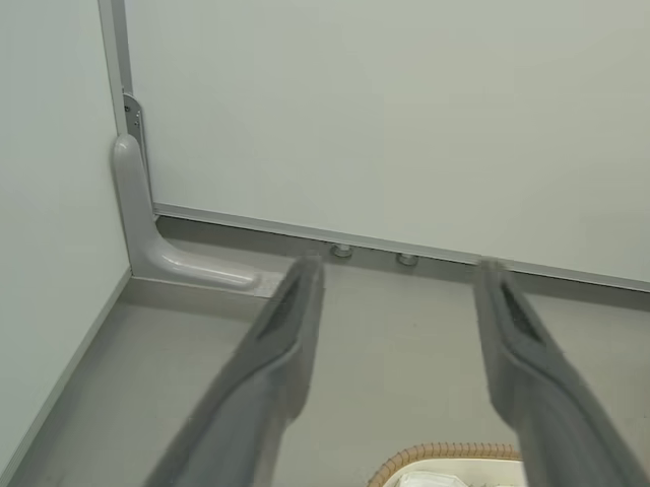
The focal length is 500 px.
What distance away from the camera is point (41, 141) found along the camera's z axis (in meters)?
0.411

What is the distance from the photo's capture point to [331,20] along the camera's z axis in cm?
55.6

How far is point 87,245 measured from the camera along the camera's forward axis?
519 mm

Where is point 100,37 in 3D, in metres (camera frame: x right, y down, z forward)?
(-0.199, -0.187, 0.469)

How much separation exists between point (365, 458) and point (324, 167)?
36.9 cm

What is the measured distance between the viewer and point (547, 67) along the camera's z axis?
1.830 feet

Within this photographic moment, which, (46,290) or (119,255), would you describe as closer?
(46,290)

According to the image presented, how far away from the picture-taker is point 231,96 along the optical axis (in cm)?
62.5

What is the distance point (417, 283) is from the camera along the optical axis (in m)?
0.792

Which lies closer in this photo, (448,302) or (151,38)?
(151,38)

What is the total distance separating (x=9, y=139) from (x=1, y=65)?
0.168ft

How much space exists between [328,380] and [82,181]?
1.177ft

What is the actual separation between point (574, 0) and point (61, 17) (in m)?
0.498

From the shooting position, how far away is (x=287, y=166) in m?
0.677

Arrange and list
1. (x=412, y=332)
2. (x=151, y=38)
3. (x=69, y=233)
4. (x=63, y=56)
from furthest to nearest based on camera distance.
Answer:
(x=412, y=332) > (x=151, y=38) > (x=69, y=233) > (x=63, y=56)

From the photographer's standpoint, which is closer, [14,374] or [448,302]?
[14,374]

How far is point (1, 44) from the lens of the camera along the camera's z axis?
0.349 m

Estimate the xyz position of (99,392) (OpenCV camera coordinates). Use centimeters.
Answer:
(-25.3, 16.9, 59.3)

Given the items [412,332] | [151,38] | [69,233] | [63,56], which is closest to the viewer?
[63,56]

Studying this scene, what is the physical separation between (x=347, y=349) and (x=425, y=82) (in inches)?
14.25

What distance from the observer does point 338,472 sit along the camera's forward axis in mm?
543

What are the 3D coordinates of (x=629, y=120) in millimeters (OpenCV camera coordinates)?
(389, -159, 585)

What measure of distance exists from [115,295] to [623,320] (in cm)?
77.0
